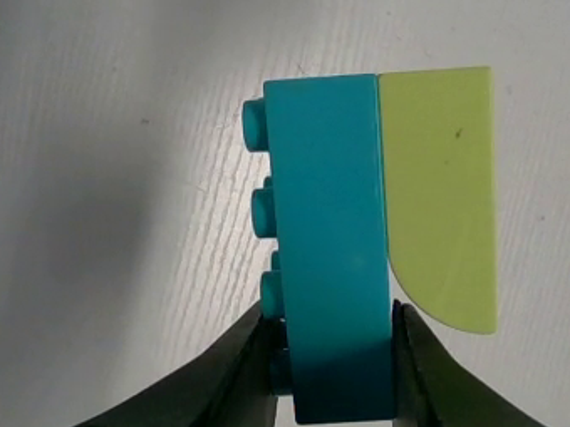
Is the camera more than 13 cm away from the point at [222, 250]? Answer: yes
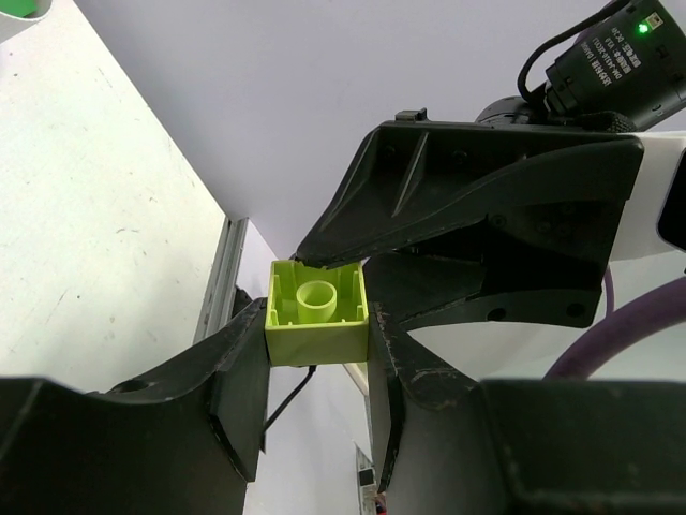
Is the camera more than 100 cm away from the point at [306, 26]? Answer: no
